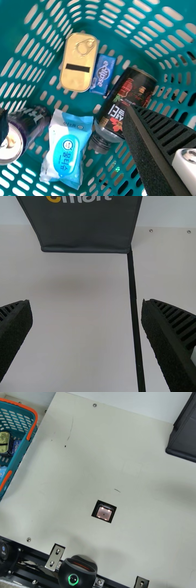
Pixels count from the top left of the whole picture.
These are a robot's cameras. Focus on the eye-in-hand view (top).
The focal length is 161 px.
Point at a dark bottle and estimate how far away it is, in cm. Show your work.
Position in the image: (125, 102)
Edge pixels: (94, 151), (144, 71)
Size in pixels = √((144 − 94)² + (151 − 71)²) = 94 px
Physical size ≈ 16.4 cm
Distance from the camera = focal length × physical size / size in pixels = 161 × 16.4 / 94 = 28.1 cm
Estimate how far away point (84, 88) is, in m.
0.282
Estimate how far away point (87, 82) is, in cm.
28.2
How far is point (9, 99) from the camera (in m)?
0.246
